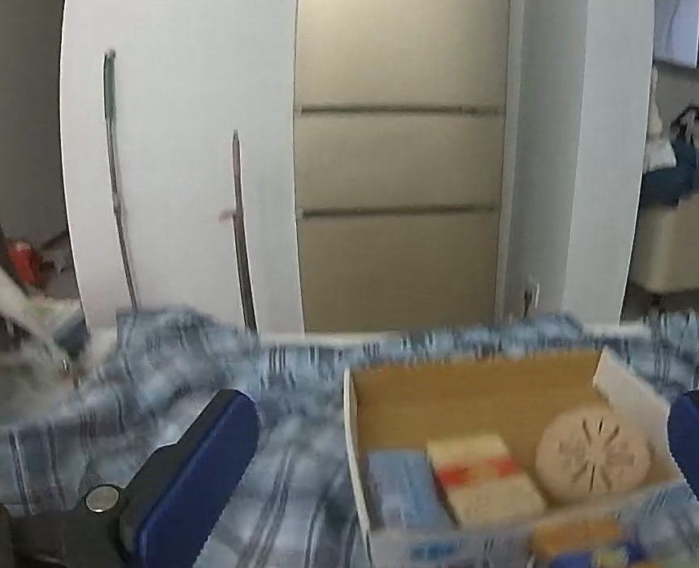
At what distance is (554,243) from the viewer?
144.4cm

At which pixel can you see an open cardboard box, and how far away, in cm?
[489, 399], 41.6 cm

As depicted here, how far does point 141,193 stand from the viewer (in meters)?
1.637

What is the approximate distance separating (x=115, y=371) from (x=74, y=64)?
5.120 feet

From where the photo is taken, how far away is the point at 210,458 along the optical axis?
0.091 m

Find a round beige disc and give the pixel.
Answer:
[591, 456]

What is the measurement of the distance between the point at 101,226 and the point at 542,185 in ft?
5.145

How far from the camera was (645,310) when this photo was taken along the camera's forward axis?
6.115ft

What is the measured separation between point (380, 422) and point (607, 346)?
25.1 cm

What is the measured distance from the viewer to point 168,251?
171.4 centimetres

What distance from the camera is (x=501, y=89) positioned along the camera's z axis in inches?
43.10

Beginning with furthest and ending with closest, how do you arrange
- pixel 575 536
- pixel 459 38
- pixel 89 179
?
pixel 89 179 > pixel 459 38 > pixel 575 536

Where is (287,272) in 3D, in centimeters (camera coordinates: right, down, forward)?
(-22.3, -4.0, 176.9)

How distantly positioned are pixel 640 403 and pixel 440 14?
1.002m

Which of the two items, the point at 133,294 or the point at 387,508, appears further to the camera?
the point at 133,294

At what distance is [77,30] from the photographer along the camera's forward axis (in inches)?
55.41

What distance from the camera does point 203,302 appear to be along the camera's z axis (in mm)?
1791

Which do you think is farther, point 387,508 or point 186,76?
point 186,76

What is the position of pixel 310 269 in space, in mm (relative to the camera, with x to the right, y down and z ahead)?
(-97, -34, 1238)

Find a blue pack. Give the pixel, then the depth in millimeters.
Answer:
(403, 486), 290 millimeters

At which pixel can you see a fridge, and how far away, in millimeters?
(405, 69), 1072 millimeters
